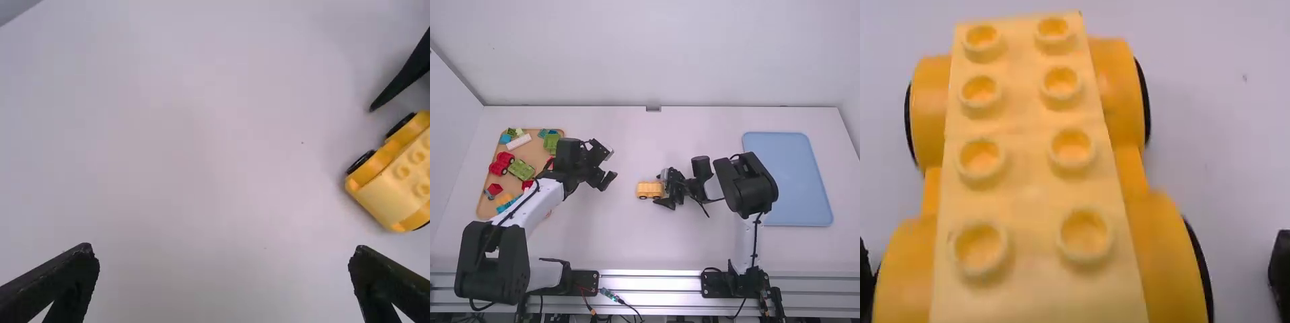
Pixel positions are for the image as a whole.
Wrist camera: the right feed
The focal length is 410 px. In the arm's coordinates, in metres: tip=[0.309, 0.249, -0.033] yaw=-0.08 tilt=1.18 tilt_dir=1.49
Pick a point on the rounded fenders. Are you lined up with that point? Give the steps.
Rounded fenders: pixel (1170, 264)
Going straight down, the gripper lands at: (1070, 256)
Error right in the picture ≈ 0.018 m
Error up in the picture ≈ -0.011 m
Picture right, in the arm's axes = (cos(yaw), sin(yaw)) = (cos(-0.08), sin(-0.08)) = (0.997, -0.080)
Picture up, in the arm's axes = (-sin(yaw), cos(yaw)) = (0.080, 0.997)
Move = error right · picture right + error up · picture up = 0.018 · (0.997, -0.080) + (-0.011) · (0.080, 0.997) = (0.017, -0.012) m
Goal = tip + move = (0.309, 0.249) + (0.017, -0.012) = (0.326, 0.237) m
Length of the move = √(0.017² + (-0.012)²) = 0.021 m
Lined up (within 0.02 m)? 0.021 ≥ 0.02, so no
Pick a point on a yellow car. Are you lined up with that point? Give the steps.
Yellow car: pixel (1036, 302)
Going straight down, the gripper lands at: (1070, 256)
Error right in the picture ≈ -0.005 m
Error up in the picture ≈ -0.018 m
Picture right, in the arm's axes = (cos(yaw), sin(yaw)) = (cos(-0.08), sin(-0.08)) = (0.997, -0.080)
Picture up, in the arm's axes = (-sin(yaw), cos(yaw)) = (0.080, 0.997)
Move = error right · picture right + error up · picture up = -0.005 · (0.997, -0.080) + (-0.018) · (0.080, 0.997) = (-0.006, -0.018) m
Goal = tip + move = (0.309, 0.249) + (-0.006, -0.018) = (0.303, 0.231) m
Length of the move = √((-0.006)² + (-0.018)²) = 0.019 m
Lined up (within 0.02 m)? 0.019 < 0.02, so yes
